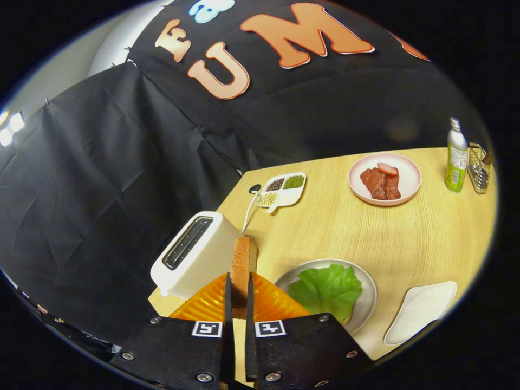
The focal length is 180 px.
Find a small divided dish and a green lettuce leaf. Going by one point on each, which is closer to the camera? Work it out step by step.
Small divided dish: pixel (286, 195), depth ≈ 54.1 cm
Green lettuce leaf: pixel (325, 290), depth ≈ 24.0 cm
Comparison: 24.0 < 54.1
Closer to the camera: green lettuce leaf
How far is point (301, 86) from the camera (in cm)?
47.8
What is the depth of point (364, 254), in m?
0.269
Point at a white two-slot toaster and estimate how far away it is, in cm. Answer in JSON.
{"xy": [195, 259], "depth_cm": 29.4}
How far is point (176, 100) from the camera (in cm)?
92.2
